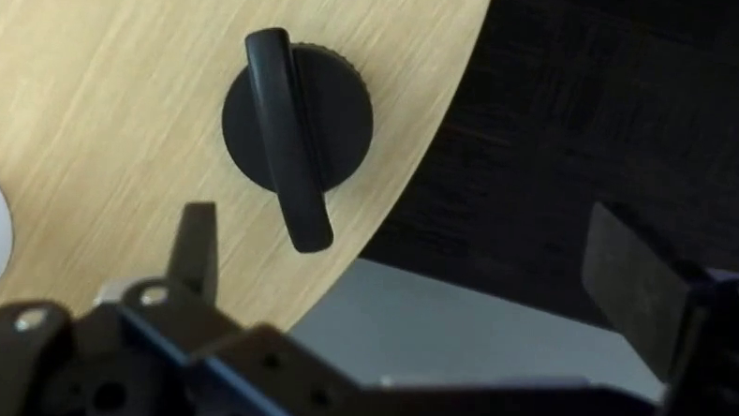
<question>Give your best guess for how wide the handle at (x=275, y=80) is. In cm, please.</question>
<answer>1.9</answer>
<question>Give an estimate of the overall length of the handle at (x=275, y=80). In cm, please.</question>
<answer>9.1</answer>
